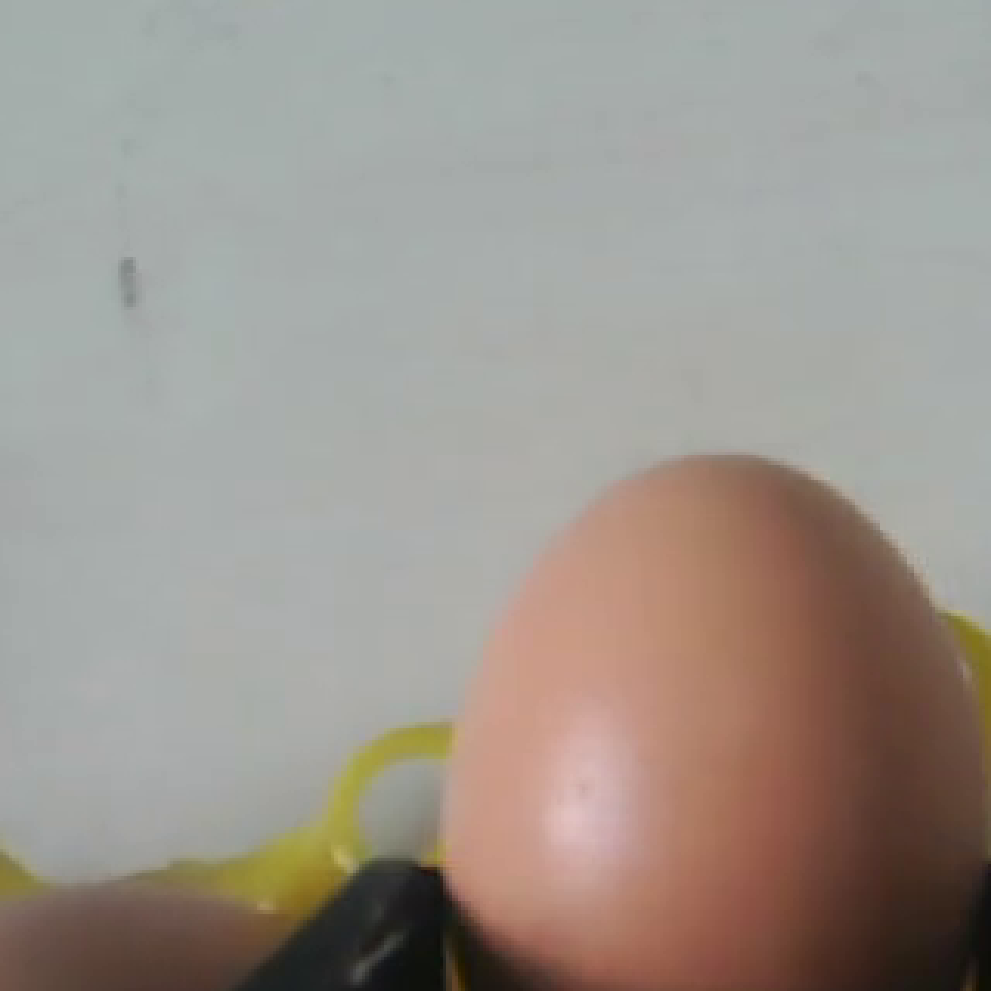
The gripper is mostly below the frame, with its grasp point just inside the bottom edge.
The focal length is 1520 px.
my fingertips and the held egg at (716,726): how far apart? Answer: approximately 28 mm
